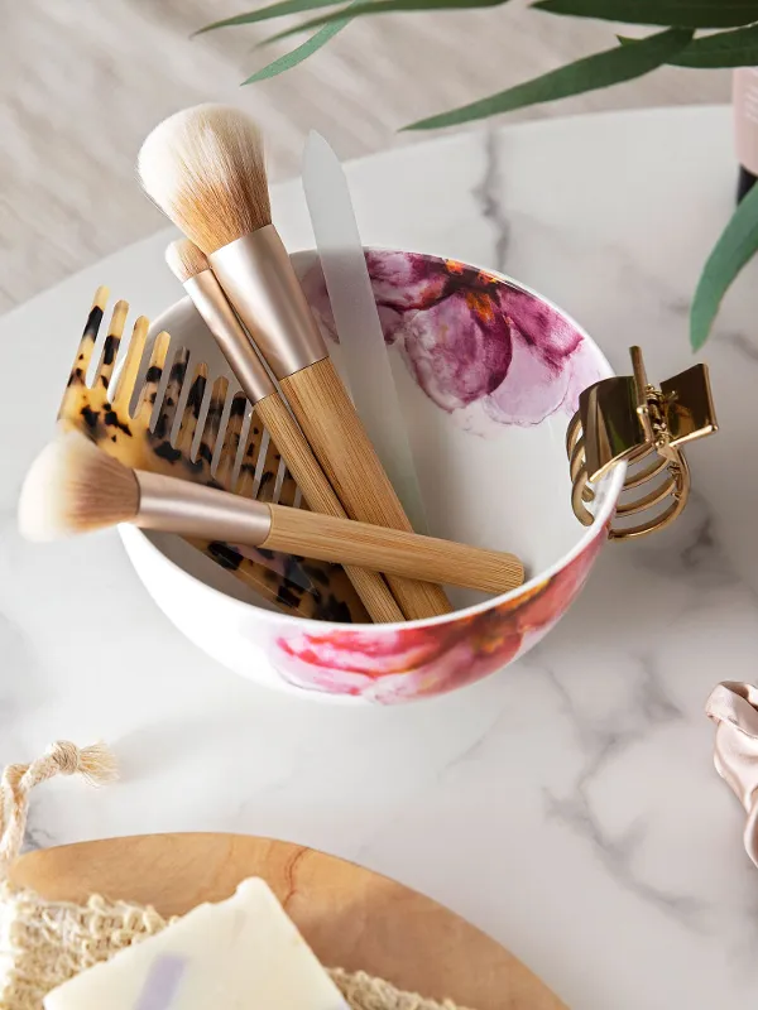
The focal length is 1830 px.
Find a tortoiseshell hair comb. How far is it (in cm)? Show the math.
Pixel: (195, 447)
Opposite edges: (86, 323), (349, 621)
Span in pixels = √((349 - 86)² + (621 - 323)²) = 397 px
Actual span ≈ 11.1 cm
Depth = focal length × actual span / span in pixels = 1830 × 11.1 / 397 = 51.2 cm
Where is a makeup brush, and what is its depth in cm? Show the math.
Pixel: (272, 302)
Opposite edges: (177, 116), (427, 616)
Span in pixels = √((427 - 177)² + (616 - 116)²) = 559 px
Actual span ≈ 15.6 cm
Depth = focal length × actual span / span in pixels = 1830 × 15.6 / 559 = 51.1 cm
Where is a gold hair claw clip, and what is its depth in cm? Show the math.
Pixel: (639, 438)
Opposite edges: (589, 524), (695, 365)
Span in pixels = √((695 - 589)² + (524 - 365)²) = 191 px
Actual span ≈ 5.1 cm
Depth = focal length × actual span / span in pixels = 1830 × 5.1 / 191 = 48.9 cm
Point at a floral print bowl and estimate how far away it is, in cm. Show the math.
Pixel: (468, 481)
Opposite edges: (297, 689), (555, 307)
Span in pixels = √((555 - 297)² + (689 - 307)²) = 461 px
Actual span ≈ 13.6 cm
Depth = focal length × actual span / span in pixels = 1830 × 13.6 / 461 = 54.0 cm
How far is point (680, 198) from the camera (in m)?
0.65
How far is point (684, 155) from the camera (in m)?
0.66
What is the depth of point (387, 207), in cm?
65.1
